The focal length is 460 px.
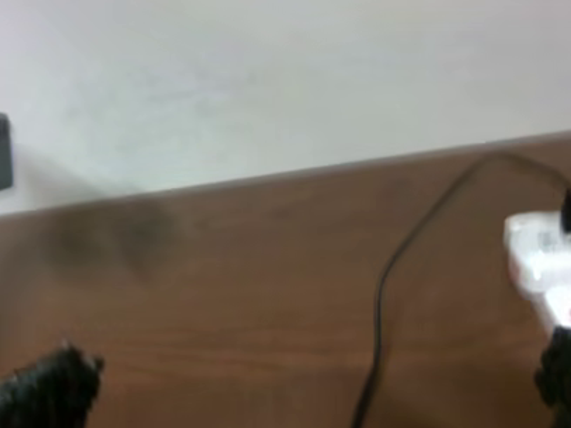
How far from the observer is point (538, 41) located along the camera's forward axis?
1.736 ft

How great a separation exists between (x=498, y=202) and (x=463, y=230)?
2.46 inches

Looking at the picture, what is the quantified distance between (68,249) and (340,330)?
1.368 ft

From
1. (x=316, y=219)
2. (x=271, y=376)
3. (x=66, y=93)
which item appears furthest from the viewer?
(x=66, y=93)

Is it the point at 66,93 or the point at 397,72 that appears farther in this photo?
the point at 66,93

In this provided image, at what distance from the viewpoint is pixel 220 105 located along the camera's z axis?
2.036ft

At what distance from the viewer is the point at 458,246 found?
0.449 m

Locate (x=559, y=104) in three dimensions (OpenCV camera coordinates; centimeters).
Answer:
(35.0, -14.0, 56.6)

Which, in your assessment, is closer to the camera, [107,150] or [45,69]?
[45,69]

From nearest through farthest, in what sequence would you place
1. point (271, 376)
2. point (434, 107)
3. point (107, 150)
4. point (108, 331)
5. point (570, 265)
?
point (570, 265), point (271, 376), point (108, 331), point (434, 107), point (107, 150)

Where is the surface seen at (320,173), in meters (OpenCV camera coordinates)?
(0.050, -0.057, 0.639)

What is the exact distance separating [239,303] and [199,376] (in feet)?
0.286

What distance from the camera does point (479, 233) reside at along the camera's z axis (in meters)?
0.456

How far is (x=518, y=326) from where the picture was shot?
352 millimetres

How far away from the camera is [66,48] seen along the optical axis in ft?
1.978

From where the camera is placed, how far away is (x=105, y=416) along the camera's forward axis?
1.231 ft

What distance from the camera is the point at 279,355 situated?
386 millimetres

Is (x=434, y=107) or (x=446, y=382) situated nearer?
(x=446, y=382)

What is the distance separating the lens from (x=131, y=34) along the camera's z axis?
22.97 inches

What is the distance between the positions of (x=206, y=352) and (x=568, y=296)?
29.8cm

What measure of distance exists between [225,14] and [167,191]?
0.906 ft

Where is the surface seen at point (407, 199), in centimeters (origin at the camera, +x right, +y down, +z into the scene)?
(14.5, -1.7, 53.6)

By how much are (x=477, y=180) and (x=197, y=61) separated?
38.2 cm
